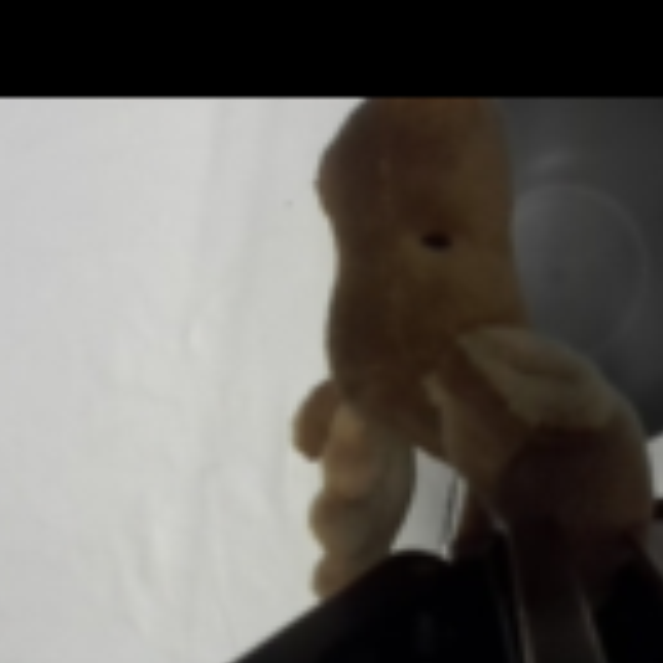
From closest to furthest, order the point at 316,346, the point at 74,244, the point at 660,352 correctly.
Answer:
the point at 660,352, the point at 316,346, the point at 74,244

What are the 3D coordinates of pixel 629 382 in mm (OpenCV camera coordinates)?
(151, 25, 299)

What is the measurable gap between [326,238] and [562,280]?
132mm

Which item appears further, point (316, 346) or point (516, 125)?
point (316, 346)

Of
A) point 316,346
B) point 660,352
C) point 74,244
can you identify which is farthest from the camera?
point 74,244

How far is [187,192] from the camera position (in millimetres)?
380

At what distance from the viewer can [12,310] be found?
405 millimetres

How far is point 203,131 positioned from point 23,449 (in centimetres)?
22.0

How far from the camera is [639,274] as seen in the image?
31.9cm

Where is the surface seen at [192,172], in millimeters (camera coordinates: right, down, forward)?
(-75, -87, 380)

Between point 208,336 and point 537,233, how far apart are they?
0.637ft

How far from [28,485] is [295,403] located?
0.178m

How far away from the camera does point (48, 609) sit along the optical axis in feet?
1.317

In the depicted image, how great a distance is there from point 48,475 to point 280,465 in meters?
0.147

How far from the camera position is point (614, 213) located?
0.324 metres

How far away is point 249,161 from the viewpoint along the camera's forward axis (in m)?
0.372

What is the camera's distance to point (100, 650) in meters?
0.393

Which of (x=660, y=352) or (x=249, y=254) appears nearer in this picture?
(x=660, y=352)

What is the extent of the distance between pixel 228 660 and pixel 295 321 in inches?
8.47

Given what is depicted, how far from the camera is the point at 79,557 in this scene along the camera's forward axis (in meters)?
0.396

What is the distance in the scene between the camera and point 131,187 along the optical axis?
388mm

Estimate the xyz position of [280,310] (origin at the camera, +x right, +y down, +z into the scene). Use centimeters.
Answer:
(-2.8, -1.1, 36.8)

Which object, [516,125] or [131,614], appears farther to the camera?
[131,614]
